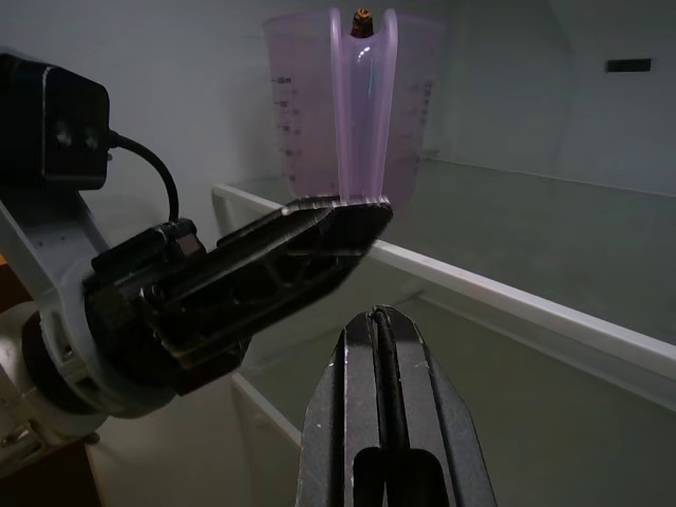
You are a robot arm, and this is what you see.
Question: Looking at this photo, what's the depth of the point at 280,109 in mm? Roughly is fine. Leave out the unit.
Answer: 305

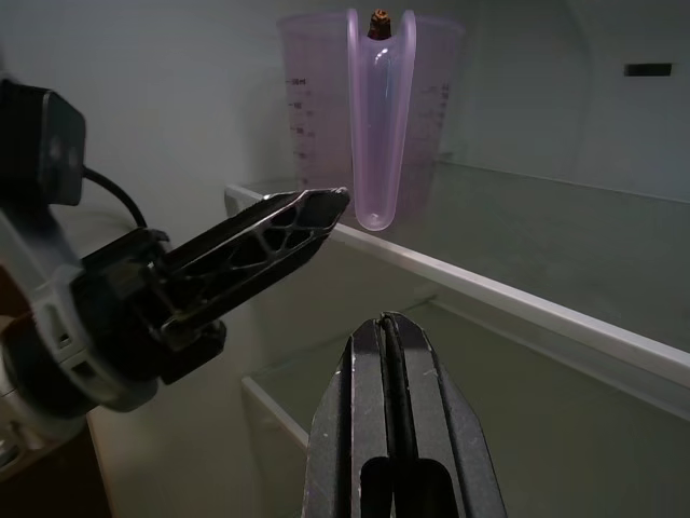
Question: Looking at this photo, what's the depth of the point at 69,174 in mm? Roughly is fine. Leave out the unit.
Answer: 173

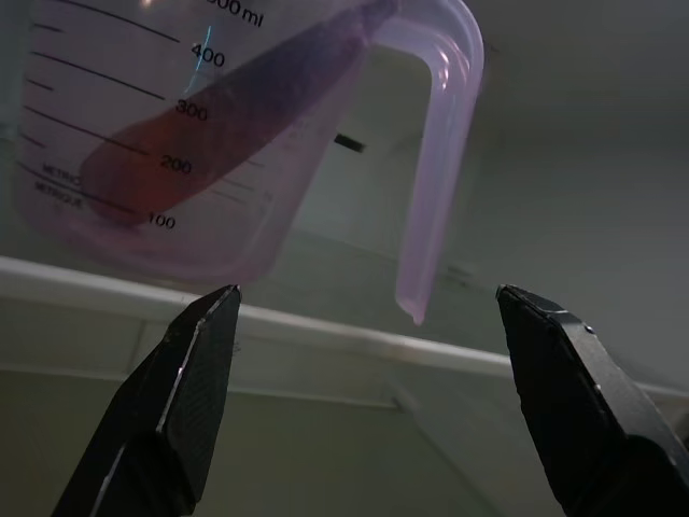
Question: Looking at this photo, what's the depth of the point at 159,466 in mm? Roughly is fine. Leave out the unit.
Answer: 66

